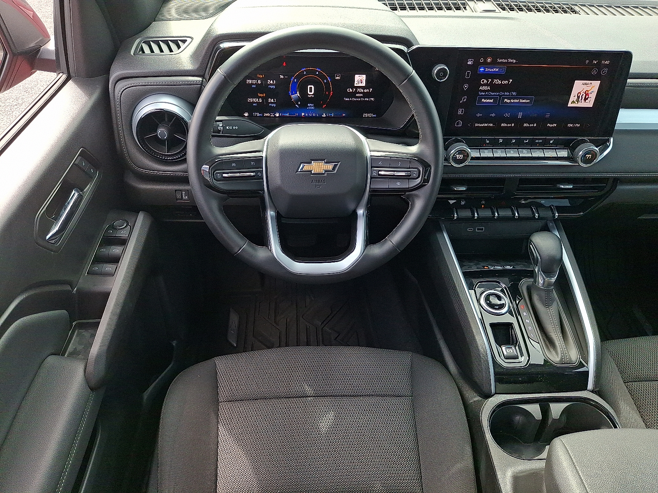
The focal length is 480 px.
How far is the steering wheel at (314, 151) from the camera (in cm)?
70.3
